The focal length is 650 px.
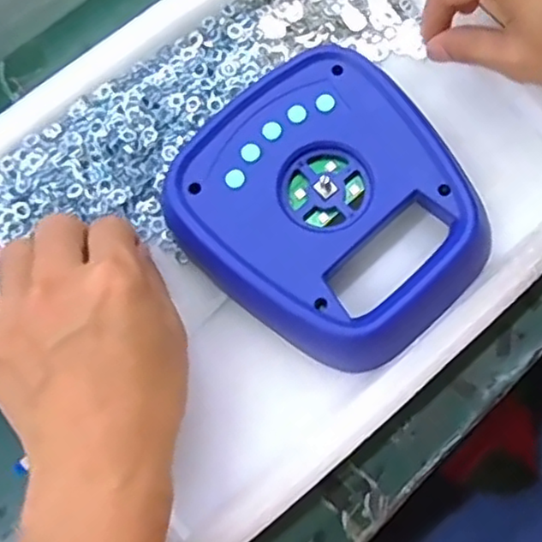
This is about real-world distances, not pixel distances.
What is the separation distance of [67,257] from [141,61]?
0.16 meters

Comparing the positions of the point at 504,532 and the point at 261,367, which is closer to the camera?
the point at 261,367

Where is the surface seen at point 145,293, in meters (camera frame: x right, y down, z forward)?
(-0.061, 0.010, 0.343)

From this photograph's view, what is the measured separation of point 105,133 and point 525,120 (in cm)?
27.2

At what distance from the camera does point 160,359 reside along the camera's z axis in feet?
1.12

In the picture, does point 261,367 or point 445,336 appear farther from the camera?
point 261,367

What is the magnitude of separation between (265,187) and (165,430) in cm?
14.0

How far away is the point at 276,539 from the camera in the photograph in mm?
392

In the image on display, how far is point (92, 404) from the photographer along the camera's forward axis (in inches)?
12.58

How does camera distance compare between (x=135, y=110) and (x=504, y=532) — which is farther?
(x=504, y=532)

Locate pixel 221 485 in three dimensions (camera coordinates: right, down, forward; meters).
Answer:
(-0.024, 0.116, 0.378)

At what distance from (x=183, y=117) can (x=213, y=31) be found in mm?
68

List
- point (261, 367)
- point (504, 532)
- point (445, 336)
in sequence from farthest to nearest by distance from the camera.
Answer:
point (504, 532) → point (261, 367) → point (445, 336)

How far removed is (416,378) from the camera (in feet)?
1.18

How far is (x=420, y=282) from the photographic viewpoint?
36.0 centimetres

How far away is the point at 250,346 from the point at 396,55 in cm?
21.6

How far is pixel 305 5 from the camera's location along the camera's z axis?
435mm

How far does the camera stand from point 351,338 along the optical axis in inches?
13.92

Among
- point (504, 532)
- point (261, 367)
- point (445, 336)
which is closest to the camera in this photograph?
point (445, 336)

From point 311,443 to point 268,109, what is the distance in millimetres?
195

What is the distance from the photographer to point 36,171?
423 mm

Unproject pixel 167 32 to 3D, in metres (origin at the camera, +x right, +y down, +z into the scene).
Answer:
(-0.069, -0.163, 0.442)

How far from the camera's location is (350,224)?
14.64 inches
